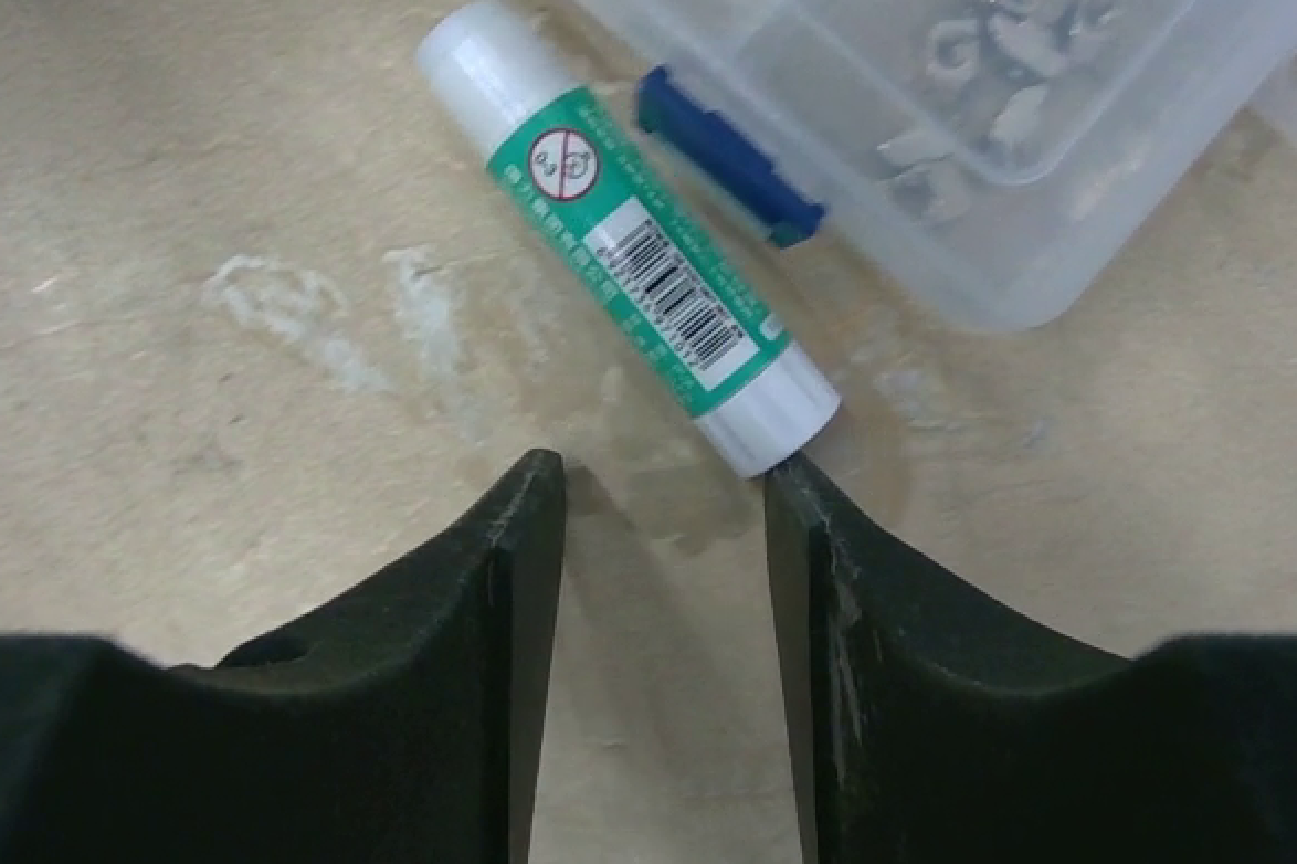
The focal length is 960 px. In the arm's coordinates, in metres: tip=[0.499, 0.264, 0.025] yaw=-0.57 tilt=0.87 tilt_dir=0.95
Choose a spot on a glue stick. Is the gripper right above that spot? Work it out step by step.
Glue stick: pixel (568, 166)
Spot straight below the gripper: (659, 530)
Offset right in the picture ~ -0.013 m
Offset up in the picture ~ 0.052 m
Picture right, in the arm's axes = (cos(yaw), sin(yaw)) = (cos(-0.57), sin(-0.57)) = (0.842, -0.540)
Picture up, in the arm's axes = (-sin(yaw), cos(yaw)) = (0.540, 0.842)
Move = offset right * picture right + offset up * picture up = -0.013 * (0.842, -0.540) + 0.052 * (0.540, 0.842) = (0.017, 0.051) m
Target = tip + move = (0.499, 0.264) + (0.017, 0.051) = (0.516, 0.315) m
Distance to move = sqrt(0.017**2 + 0.051**2) = 0.054 m
Lined up (within 0.02 m)? 0.054 >= 0.02, so no
